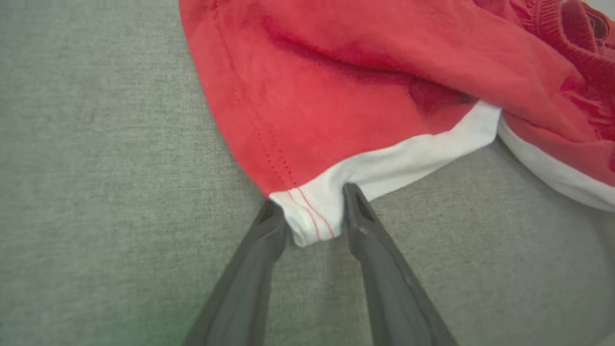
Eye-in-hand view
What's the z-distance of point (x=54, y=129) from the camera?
around 8.7 centimetres
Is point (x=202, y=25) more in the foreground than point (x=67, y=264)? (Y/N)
N
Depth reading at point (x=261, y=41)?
around 12.4 centimetres
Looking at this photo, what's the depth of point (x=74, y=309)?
around 6.7 centimetres
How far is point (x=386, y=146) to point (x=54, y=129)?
around 14.1 centimetres
